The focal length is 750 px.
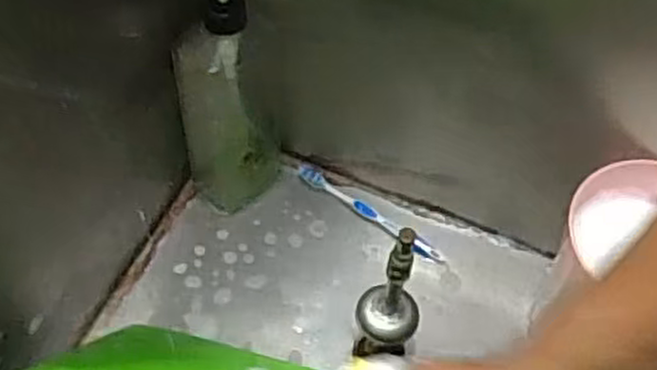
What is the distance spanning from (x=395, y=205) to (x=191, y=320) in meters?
0.25

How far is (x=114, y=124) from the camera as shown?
864mm

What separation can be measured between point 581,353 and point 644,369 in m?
0.04

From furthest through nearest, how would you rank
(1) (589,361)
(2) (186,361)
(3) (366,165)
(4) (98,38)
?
1. (3) (366,165)
2. (4) (98,38)
3. (2) (186,361)
4. (1) (589,361)

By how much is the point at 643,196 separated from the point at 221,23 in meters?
0.39

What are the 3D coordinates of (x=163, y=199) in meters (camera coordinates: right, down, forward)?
(-0.181, 0.016, 0.827)

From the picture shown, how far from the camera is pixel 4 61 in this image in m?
0.88

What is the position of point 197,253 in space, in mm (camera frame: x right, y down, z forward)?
(-136, 71, 782)

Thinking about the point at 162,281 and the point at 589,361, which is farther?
the point at 162,281

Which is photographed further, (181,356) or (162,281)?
(162,281)

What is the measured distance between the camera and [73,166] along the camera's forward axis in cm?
86.0

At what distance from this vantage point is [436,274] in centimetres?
78.2

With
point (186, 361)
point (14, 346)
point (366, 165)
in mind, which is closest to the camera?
point (186, 361)

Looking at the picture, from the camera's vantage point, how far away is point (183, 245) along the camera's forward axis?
78.7 centimetres

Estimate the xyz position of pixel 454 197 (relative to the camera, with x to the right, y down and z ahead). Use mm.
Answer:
(137, 14, 823)

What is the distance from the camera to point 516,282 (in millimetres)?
784

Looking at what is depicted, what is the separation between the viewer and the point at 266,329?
746mm

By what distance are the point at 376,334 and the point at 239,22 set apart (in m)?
0.29

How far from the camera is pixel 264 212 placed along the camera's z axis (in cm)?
81.4

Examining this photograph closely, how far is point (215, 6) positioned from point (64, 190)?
33.3 cm

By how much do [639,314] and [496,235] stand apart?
1.375 ft

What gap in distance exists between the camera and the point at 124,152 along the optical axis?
0.86 metres

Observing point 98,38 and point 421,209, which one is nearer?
point 98,38
